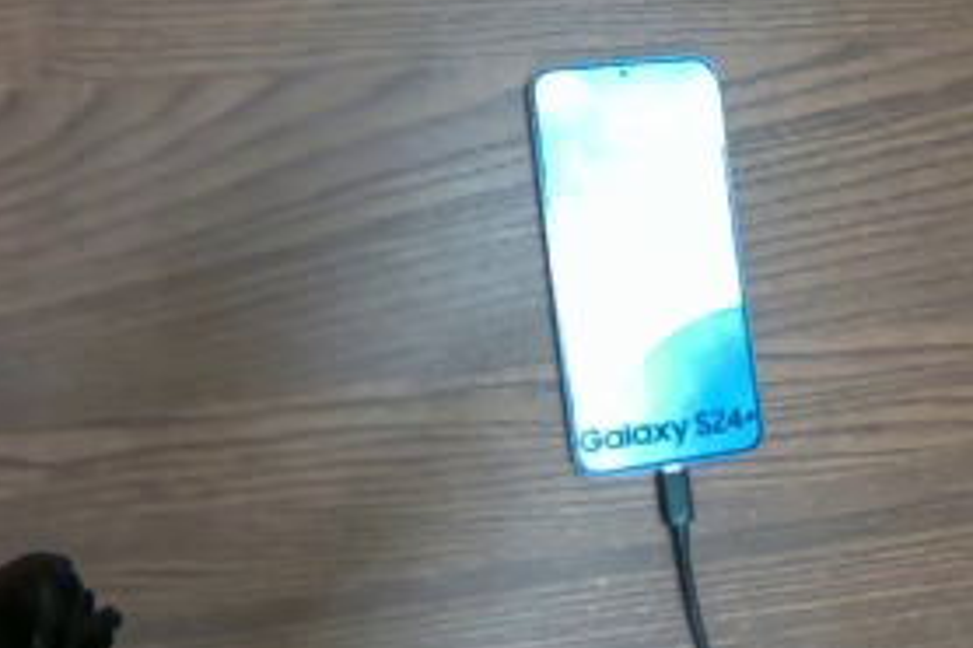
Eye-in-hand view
**Please work out how wide the phone is. Use mm. Roughly is fine.**
Around 75 millimeters

**Depth estimate for the phone, please. Use mm. Roughly is fine.**
Around 446 millimeters

**Give me a length estimate for the phone. Use mm. Roughly is fine.**
Around 157 millimeters

